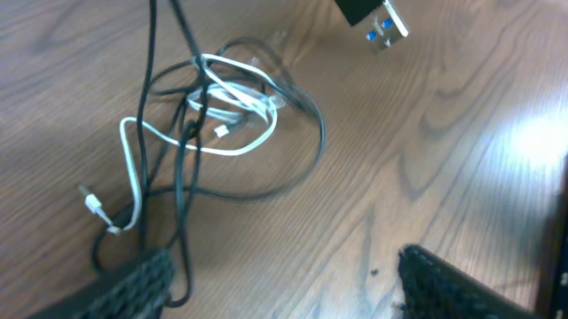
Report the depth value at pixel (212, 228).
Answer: 27.9cm
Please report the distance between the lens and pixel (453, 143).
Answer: 37.5cm
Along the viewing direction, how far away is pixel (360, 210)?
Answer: 31.2cm
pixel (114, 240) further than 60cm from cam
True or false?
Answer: False
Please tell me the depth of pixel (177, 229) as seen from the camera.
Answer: 27.3cm
